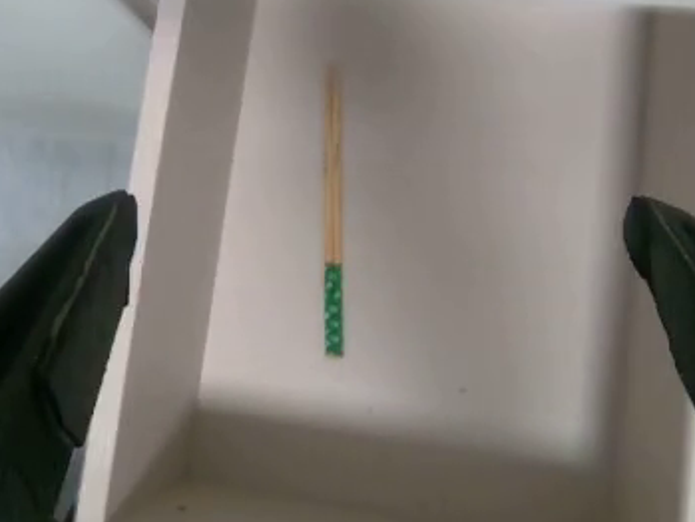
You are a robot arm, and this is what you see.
For this image, determine the depth of pixel (305, 218).
[A] 51.1 centimetres
[B] 80.9 centimetres
[C] 128.0 centimetres
[D] 32.3 centimetres

A

How far away does the chopsticks at (331, 222) sit from the point where this was shot?
[A] 28.6 centimetres
[B] 50.8 centimetres

B

In this picture, how far from the camera is pixel (353, 114)?
[A] 27.9 centimetres
[B] 171.6 centimetres
[C] 51.2 centimetres
[D] 93.7 centimetres

C

Estimate depth: the drawer floor at (502, 271).
[A] 49.2 centimetres
[B] 72.9 centimetres
[C] 33.3 centimetres
[D] 22.5 centimetres

A

How far does pixel (464, 246) lie from the point of view of this shot?
[A] 106.5 centimetres
[B] 49.7 centimetres

B

distance from camera to pixel (269, 443)?
[A] 50.9 centimetres
[B] 10.6 centimetres
[C] 23.2 centimetres

A

Could you estimate how far pixel (158, 170) is from the camera?
[A] 38.4 centimetres
[B] 24.9 centimetres

A

If I drew a straight line from pixel (305, 218) to the chopsticks at (331, 222), how long would it be?
[A] 3.3 centimetres
[B] 2.1 centimetres

B

